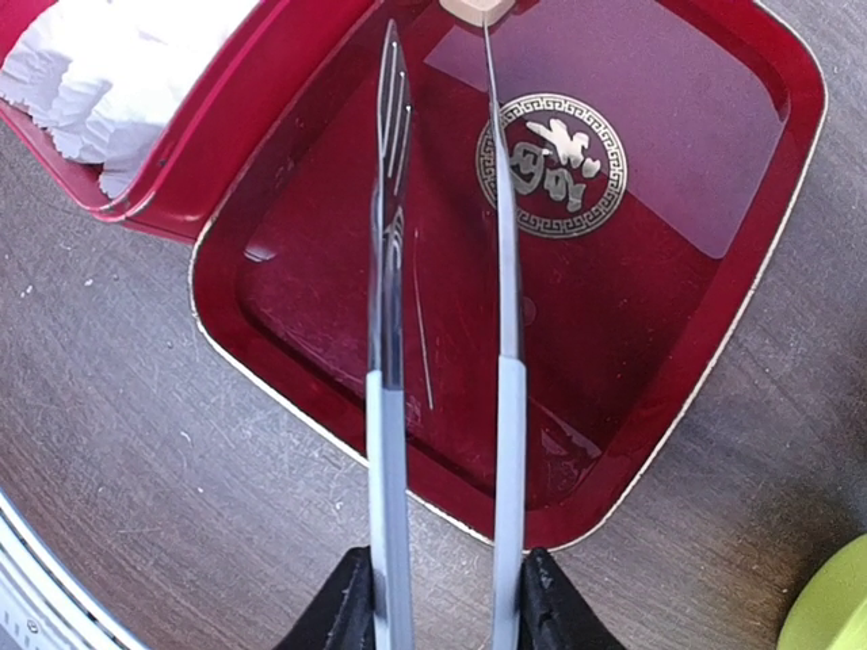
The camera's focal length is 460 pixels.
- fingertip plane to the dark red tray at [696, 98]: 0.112 meters.
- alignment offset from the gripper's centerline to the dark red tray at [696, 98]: 0.101 meters right, 0.109 meters up.
